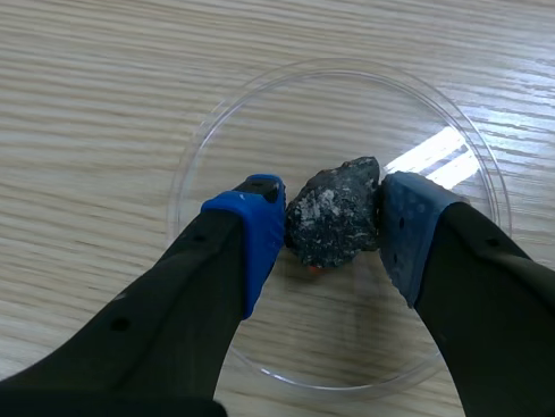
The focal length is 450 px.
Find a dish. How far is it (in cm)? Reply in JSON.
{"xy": [322, 111], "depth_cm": 13.8}
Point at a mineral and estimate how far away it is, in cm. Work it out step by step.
Pixel: (334, 210)
Opposite edges: (287, 210), (375, 212)
Apparent size = sqrt((375 - 287)**2 + (212 - 210)**2) = 88 px
Actual size ~ 2.7 cm
Depth = focal length * actual size / apparent size = 450 * 2.7 / 88 = 13.8 cm
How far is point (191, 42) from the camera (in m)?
0.144
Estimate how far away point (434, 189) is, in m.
0.120
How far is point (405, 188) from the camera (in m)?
0.122
